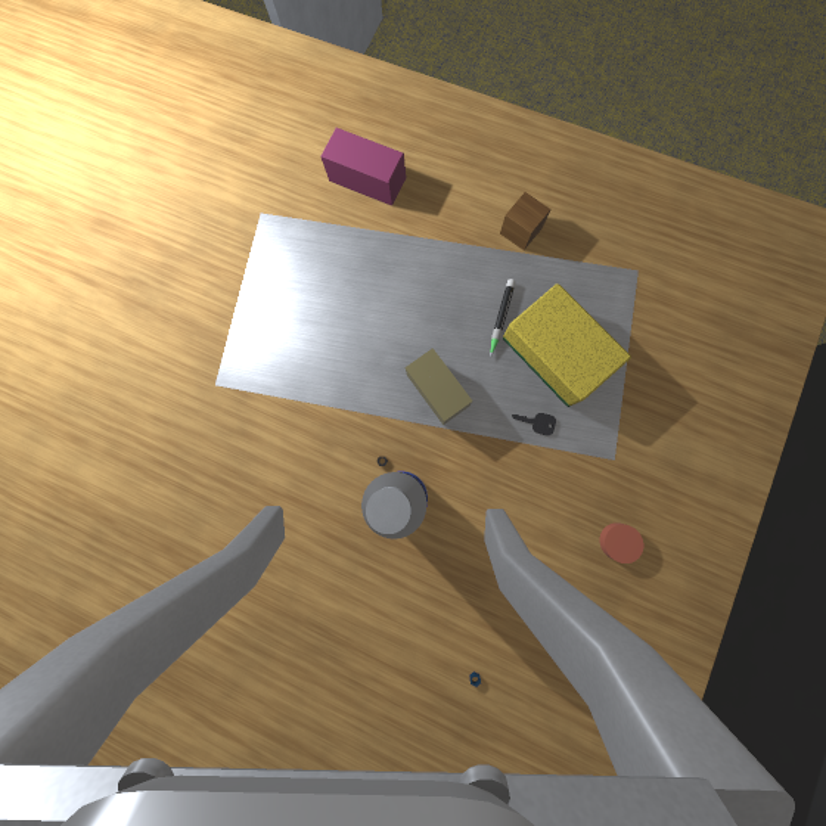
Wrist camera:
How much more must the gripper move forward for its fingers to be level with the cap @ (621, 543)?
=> 0.213 metres.
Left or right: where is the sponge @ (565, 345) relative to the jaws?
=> Right.
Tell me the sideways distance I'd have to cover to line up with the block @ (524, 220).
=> Right 0.115 metres.
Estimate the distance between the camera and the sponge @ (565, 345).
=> 0.359 metres.
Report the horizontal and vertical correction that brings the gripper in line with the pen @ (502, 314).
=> Right 0.096 metres; up 0.065 metres.
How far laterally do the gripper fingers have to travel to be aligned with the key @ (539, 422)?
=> Right 0.130 metres.
